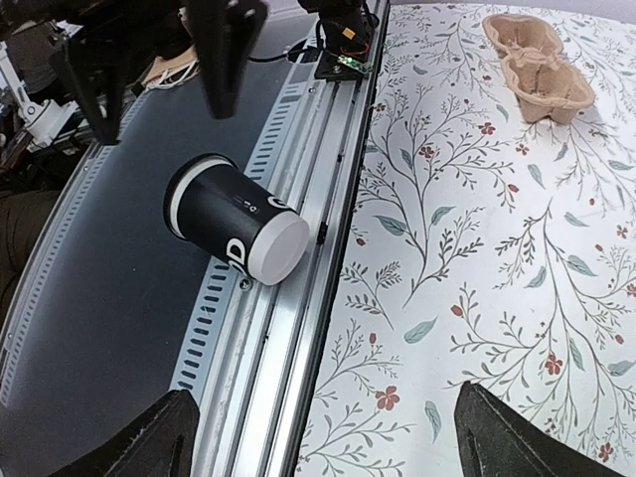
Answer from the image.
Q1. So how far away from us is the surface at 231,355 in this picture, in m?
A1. 0.279

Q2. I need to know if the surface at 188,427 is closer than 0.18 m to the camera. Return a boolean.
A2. true

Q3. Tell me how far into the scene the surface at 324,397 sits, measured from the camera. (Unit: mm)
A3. 242

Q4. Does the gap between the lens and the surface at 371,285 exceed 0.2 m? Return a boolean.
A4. true

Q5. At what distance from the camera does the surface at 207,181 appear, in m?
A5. 0.264

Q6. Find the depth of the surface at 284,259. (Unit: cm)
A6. 26.1

